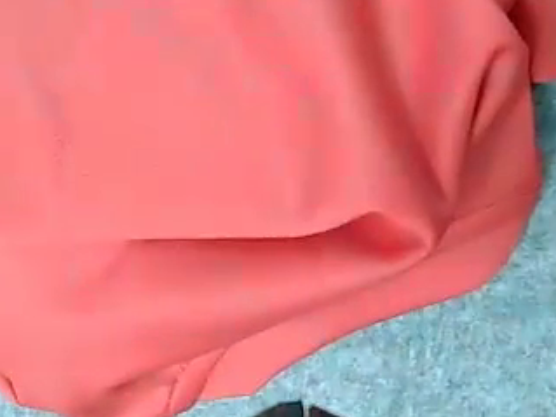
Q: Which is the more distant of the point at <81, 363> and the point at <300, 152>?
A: point at <81, 363>
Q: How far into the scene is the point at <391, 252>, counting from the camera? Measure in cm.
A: 19.0
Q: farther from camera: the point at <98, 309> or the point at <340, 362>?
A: point at <340, 362>
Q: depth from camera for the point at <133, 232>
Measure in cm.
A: 19.9
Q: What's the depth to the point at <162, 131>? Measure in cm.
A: 19.6
